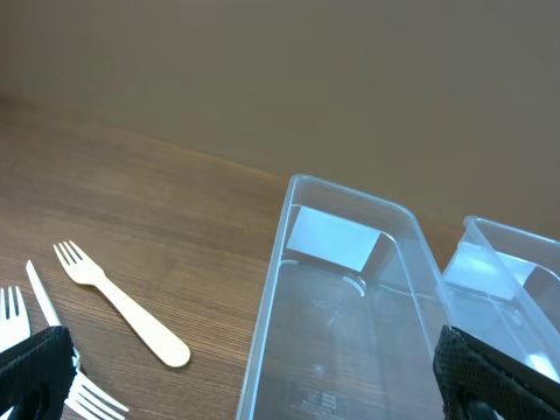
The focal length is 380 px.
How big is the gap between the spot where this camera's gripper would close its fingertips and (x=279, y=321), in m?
0.262

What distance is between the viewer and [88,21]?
21.18 inches

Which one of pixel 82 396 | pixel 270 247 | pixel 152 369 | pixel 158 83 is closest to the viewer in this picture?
pixel 82 396

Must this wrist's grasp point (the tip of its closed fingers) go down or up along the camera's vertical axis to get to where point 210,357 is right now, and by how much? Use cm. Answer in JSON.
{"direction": "down", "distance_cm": 8.1}

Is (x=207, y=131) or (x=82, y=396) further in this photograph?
(x=207, y=131)

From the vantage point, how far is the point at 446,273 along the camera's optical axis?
451 millimetres

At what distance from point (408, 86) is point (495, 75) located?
0.379 feet

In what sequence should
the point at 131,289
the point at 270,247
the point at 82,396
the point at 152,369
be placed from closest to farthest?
1. the point at 82,396
2. the point at 152,369
3. the point at 131,289
4. the point at 270,247

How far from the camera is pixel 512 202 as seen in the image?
637mm

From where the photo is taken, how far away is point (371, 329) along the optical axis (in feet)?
1.236

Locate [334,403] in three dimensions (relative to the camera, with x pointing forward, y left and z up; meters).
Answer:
(0.292, -0.041, -0.148)

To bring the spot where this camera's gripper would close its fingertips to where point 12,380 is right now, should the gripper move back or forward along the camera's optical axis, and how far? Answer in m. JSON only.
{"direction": "back", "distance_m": 0.026}

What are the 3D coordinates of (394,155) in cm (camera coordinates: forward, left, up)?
(60.9, -18.0, 8.6)

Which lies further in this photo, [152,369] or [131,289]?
[131,289]

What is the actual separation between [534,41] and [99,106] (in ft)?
2.094

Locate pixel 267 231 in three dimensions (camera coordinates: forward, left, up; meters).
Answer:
(0.476, 0.016, -0.027)

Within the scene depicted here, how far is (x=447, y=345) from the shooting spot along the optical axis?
92 mm

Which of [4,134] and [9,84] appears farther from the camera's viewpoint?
[9,84]

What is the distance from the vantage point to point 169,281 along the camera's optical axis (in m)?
0.348

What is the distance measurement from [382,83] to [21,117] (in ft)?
1.770

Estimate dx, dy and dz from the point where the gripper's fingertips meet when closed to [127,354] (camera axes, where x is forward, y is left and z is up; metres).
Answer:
(0.176, 0.105, -0.072)

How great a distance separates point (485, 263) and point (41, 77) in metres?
0.679

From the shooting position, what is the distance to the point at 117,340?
279mm

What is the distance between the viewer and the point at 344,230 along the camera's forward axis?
0.418m

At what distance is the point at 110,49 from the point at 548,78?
0.630 metres

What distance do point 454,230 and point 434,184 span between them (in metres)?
0.087

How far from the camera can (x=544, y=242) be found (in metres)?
0.447
